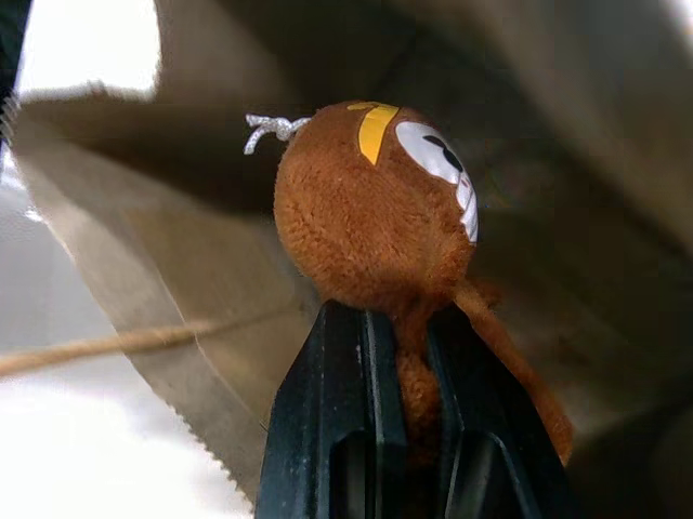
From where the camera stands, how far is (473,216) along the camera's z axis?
8.4cm

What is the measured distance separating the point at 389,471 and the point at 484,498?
14mm

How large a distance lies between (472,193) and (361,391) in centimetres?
4.9

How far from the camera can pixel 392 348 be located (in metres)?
0.069

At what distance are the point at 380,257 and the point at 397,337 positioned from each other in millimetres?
14

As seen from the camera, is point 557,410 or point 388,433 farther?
point 557,410

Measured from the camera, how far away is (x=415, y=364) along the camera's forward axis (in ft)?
0.226

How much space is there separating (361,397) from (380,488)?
13 millimetres

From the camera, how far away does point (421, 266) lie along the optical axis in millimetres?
77

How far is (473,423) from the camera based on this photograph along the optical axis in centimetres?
5.9

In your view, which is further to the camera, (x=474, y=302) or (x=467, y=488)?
(x=474, y=302)

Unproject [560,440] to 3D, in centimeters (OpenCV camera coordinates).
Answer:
(4.5, 3.7, 8.8)

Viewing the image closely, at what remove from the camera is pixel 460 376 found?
6.6cm

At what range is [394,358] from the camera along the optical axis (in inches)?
2.69

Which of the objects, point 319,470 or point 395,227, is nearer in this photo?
point 319,470

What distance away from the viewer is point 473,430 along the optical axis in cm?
5.9

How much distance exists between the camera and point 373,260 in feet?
0.251

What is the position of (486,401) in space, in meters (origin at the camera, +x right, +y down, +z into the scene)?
(0.021, 0.021, 0.063)

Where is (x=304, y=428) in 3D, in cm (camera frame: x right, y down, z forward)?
(-0.5, 2.4, 6.1)
